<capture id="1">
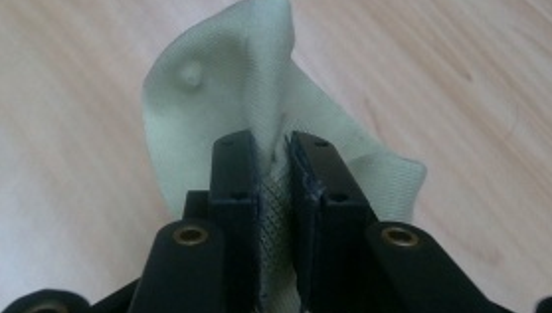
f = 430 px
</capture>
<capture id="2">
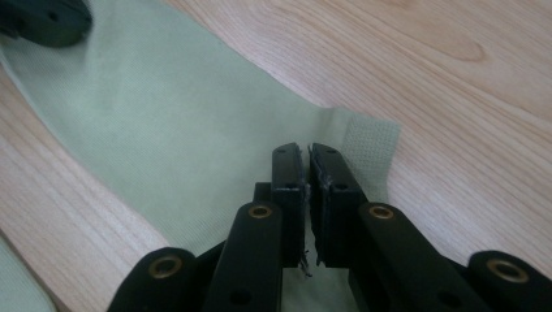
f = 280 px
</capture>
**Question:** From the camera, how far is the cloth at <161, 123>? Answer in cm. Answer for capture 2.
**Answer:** 10.9

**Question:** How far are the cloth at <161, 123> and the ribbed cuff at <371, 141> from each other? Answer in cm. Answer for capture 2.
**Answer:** 7.8

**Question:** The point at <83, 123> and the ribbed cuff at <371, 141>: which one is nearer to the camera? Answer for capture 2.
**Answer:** ribbed cuff at <371, 141>

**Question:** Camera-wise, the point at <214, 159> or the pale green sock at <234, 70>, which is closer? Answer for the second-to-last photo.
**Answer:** point at <214, 159>

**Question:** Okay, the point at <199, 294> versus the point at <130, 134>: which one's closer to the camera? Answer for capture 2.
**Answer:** point at <199, 294>

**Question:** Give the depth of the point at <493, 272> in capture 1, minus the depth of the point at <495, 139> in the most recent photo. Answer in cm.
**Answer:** 9.4

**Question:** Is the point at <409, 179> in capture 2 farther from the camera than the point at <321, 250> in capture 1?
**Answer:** yes

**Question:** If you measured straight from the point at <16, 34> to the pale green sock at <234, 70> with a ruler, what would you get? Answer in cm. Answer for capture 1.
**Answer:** 13.6

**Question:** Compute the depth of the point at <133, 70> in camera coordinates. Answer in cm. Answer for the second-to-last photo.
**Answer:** 20.2

